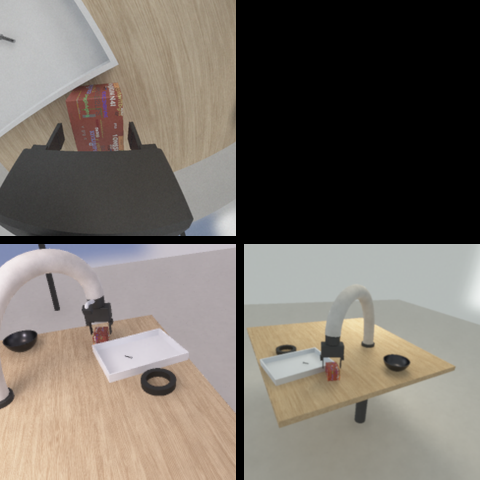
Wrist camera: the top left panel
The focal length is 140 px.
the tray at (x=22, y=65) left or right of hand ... left
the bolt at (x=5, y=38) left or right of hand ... left
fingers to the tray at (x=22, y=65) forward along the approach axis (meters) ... 0.041
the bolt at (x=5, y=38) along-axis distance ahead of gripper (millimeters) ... 35
